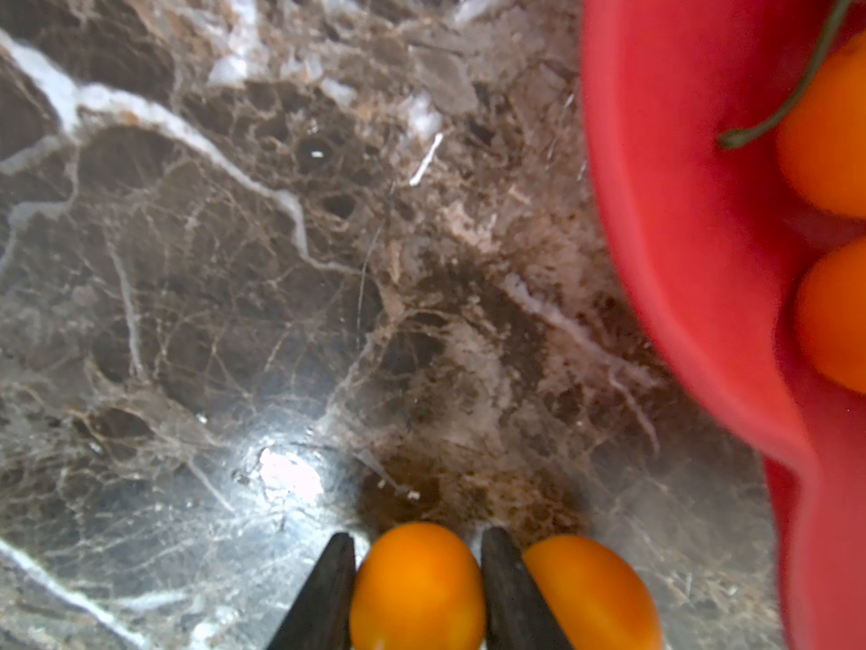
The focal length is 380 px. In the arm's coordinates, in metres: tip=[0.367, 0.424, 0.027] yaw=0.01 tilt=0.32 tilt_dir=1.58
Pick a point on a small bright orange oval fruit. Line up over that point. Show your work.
Small bright orange oval fruit: at (416, 597)
Spot straight below the gripper: (420, 553)
Offset right in the picture ≈ -0.001 m
Offset up in the picture ≈ 0.003 m
Picture right, in the arm's axes = (cos(yaw), sin(yaw)) = (cos(0.01), sin(0.01)) = (1.000, 0.010)
Picture up, in the arm's axes = (-sin(yaw), cos(yaw)) = (-0.010, 1.000)
Move = offset right × picture right + offset up × picture up = -0.001 × (1.000, 0.010) + 0.003 × (-0.010, 1.000) = (-0.001, 0.003) m
New position = tip + move = (0.367, 0.424) + (-0.001, 0.003) = (0.366, 0.427) m
Distance to move = √((-0.001)² + 0.003²) = 0.003 m
Lined up to begin with (within 0.02 m)? 0.003 < 0.02, so yes
